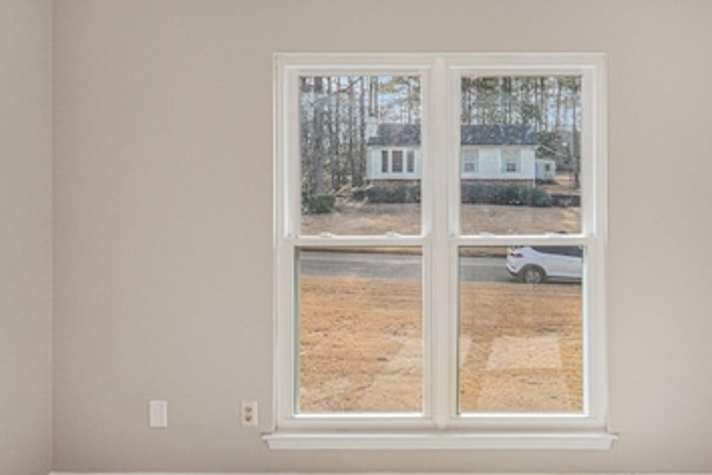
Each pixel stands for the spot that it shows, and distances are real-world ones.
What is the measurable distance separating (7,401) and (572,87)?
3006mm

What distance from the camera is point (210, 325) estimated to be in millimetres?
3273

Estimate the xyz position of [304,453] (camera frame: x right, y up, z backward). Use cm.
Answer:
(-23, -105, -324)

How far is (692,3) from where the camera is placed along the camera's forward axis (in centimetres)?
290

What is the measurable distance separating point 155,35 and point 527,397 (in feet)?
8.39

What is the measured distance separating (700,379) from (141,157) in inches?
115

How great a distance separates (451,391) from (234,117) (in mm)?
1717

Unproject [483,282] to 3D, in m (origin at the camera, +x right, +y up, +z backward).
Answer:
(0.65, -0.23, -3.21)

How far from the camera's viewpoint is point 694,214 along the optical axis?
2955 mm

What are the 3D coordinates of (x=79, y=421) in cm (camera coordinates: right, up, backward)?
(-133, -89, -337)

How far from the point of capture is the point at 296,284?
331cm

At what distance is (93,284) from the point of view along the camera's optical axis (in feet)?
10.9

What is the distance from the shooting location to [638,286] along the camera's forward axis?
119 inches

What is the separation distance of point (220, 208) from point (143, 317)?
65 centimetres

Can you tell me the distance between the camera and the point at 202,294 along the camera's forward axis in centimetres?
327

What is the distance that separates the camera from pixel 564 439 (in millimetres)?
3067

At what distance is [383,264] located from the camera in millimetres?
3264

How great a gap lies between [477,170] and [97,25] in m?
1.99
